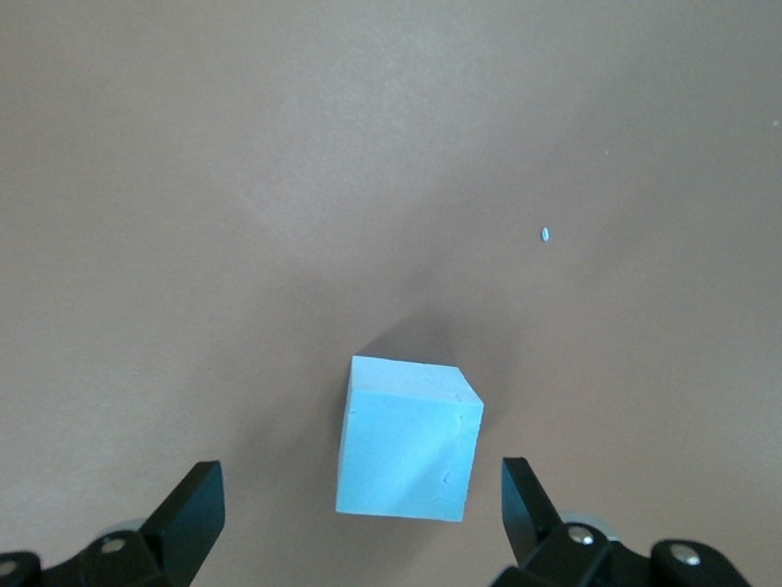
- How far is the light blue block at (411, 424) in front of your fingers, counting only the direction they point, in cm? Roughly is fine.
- 5 centimetres.
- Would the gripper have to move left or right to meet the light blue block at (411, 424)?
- Right.
